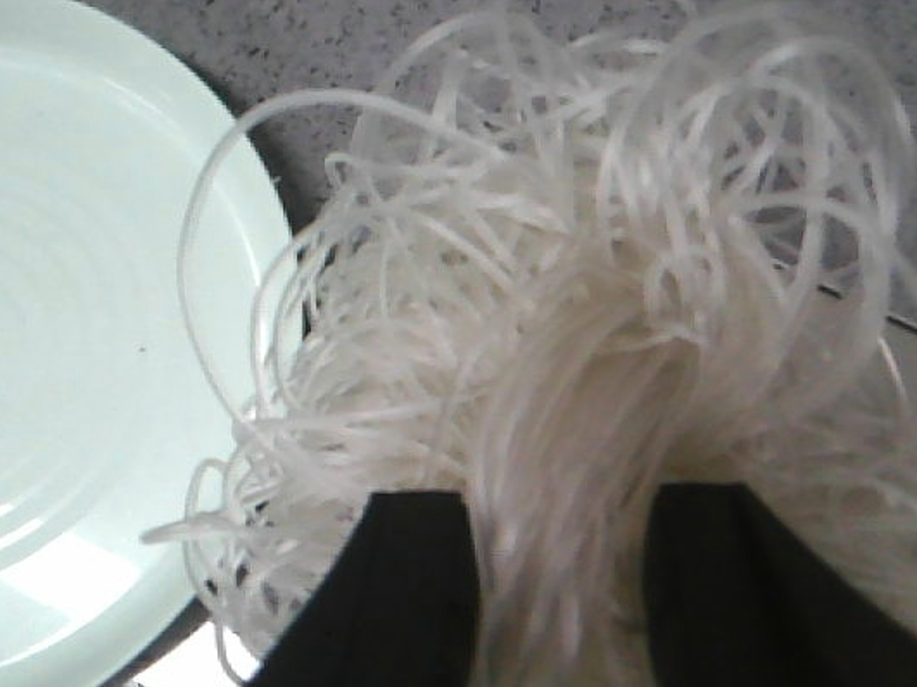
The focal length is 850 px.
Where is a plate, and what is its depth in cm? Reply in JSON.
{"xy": [106, 126], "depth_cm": 22.0}
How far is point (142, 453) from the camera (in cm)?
20.1
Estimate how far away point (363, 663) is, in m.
0.082
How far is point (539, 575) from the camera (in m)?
0.115
